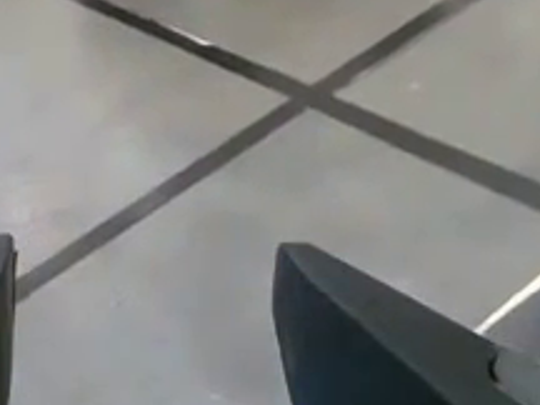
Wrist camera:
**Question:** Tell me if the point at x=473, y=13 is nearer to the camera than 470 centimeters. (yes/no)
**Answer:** yes

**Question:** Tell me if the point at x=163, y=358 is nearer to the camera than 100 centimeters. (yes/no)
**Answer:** no

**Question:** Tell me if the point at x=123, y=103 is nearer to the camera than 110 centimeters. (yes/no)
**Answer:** no

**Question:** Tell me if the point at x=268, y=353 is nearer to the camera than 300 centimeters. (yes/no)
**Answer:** yes

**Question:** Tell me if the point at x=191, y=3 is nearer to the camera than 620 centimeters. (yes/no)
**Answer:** yes

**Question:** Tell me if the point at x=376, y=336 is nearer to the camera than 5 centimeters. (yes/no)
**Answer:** no

